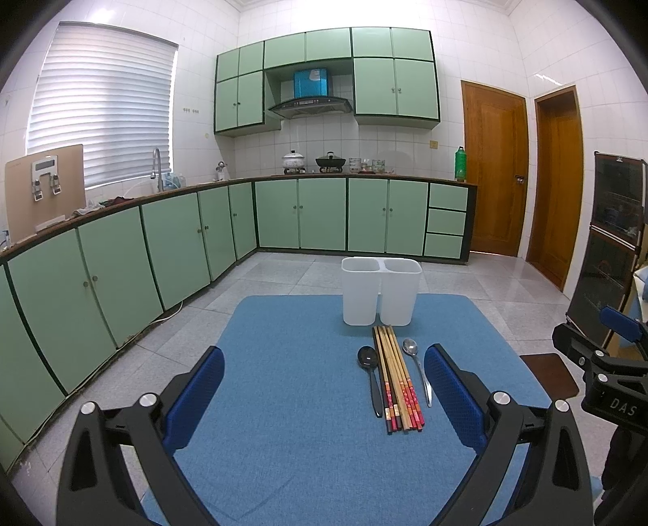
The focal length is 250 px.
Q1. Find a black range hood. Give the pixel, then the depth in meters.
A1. 310,106, 1.96m

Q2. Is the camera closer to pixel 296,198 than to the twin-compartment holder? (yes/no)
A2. no

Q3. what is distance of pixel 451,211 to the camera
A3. 1.94m

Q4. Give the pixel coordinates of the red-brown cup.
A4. I don't see a red-brown cup.

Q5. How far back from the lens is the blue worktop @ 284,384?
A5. 0.35m

